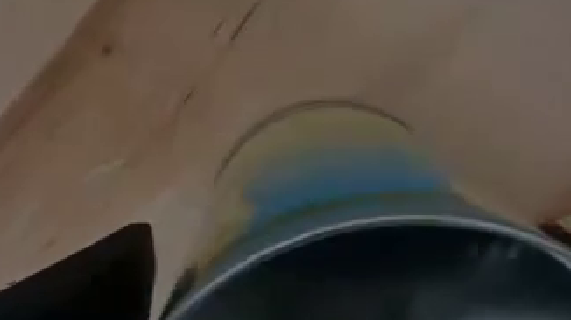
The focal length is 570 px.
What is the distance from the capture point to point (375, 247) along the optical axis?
83 mm

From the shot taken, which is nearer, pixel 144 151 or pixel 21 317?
pixel 21 317

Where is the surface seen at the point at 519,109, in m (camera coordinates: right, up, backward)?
(0.065, 0.014, -0.155)

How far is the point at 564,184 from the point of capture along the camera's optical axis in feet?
0.524

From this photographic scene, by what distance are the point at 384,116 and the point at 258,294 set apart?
0.086 meters

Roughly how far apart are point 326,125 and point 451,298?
0.072 m

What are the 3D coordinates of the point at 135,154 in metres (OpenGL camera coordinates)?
(-0.042, 0.001, -0.160)

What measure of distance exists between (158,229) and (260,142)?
0.135 feet

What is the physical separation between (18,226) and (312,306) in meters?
0.116

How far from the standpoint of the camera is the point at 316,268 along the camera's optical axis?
3.26 inches

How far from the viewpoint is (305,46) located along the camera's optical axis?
0.500ft

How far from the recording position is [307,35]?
0.498 feet

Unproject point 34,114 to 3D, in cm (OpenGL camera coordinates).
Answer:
(-6.9, 1.3, -15.8)

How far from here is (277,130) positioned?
15.3cm

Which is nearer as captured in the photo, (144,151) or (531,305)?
(531,305)

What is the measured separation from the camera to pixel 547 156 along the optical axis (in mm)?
158

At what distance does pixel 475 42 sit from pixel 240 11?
6.4 centimetres

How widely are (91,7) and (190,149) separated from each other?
0.046 m

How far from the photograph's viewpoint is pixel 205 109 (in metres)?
0.157

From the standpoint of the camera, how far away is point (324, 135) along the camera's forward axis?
5.51 inches
